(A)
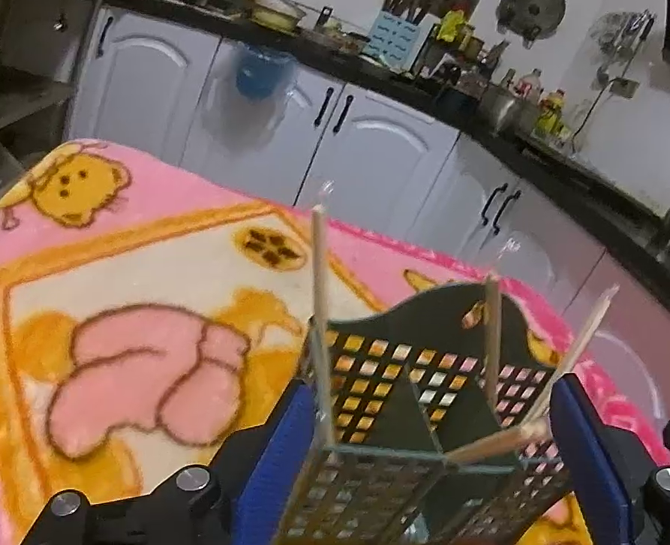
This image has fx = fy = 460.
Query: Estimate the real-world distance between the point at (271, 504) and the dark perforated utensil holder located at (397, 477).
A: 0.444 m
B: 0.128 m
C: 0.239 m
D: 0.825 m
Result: B
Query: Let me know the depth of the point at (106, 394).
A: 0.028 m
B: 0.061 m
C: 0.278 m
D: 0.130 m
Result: C
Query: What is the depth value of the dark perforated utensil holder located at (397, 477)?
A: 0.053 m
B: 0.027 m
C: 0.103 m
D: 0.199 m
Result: D
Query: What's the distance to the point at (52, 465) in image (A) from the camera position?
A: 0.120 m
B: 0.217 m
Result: B
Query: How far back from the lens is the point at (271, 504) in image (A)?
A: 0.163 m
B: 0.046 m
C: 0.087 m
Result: C
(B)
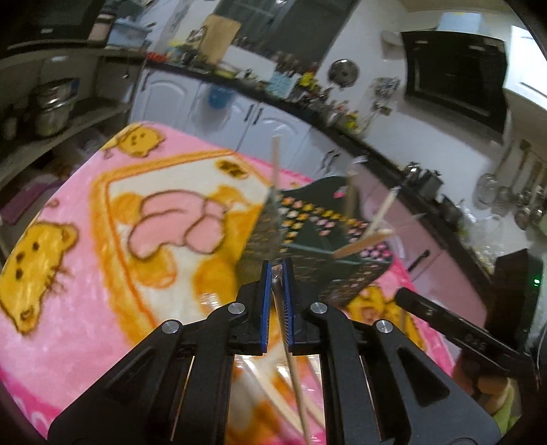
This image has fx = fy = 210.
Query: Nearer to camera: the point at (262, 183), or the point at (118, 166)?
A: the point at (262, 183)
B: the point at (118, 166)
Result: B
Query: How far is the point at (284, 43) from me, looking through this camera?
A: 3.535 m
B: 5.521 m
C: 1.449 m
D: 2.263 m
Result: C
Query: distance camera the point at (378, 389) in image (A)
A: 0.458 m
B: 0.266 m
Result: B
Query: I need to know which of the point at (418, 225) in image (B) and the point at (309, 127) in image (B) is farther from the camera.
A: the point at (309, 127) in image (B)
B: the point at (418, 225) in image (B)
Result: A
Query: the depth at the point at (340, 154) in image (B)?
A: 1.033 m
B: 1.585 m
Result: A
